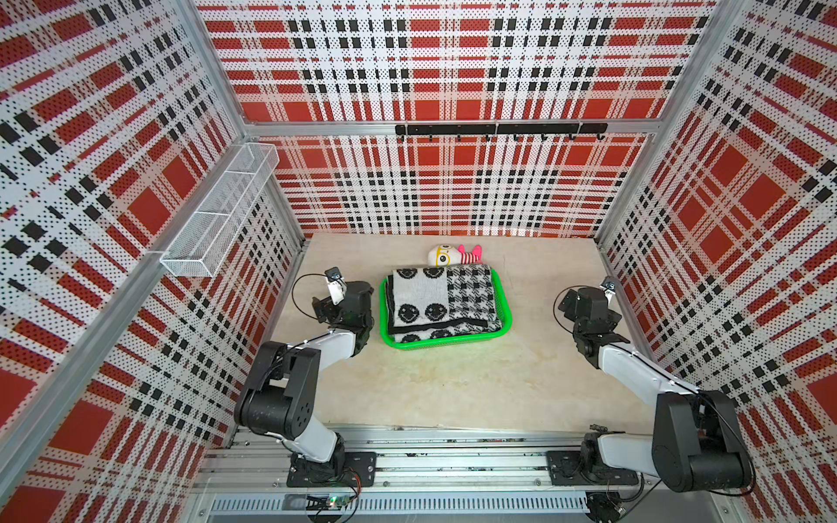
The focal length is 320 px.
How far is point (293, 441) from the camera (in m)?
0.460
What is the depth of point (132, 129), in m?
0.596
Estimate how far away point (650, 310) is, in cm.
100.1
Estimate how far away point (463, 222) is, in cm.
126.3
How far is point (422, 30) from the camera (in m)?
0.750
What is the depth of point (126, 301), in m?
0.551
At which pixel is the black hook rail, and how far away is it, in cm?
(572, 130), 90.2 cm
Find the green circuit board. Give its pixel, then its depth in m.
(333, 502), 0.702 m
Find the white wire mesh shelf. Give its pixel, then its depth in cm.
(200, 250), 69.6 cm
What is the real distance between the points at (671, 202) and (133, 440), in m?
1.373
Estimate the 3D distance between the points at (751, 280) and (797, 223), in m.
0.140
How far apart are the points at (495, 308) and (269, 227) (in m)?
0.801
